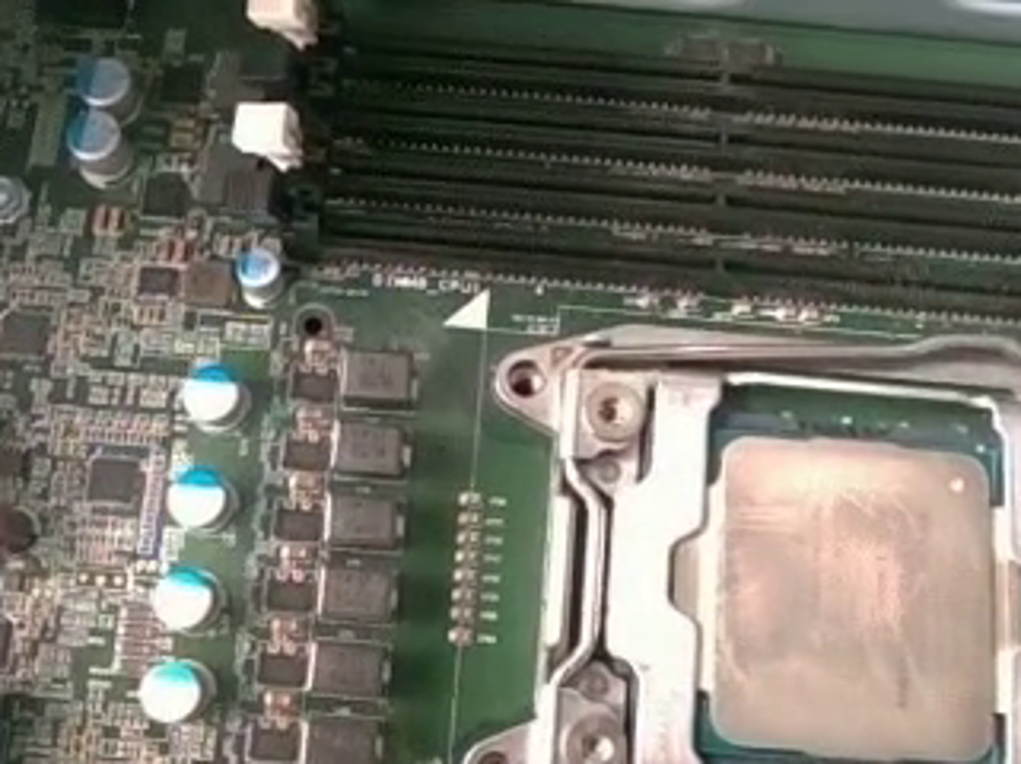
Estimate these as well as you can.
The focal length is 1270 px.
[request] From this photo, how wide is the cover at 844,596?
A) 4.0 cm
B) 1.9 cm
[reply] A
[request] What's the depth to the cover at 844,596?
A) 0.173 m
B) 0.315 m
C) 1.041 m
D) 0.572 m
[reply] A
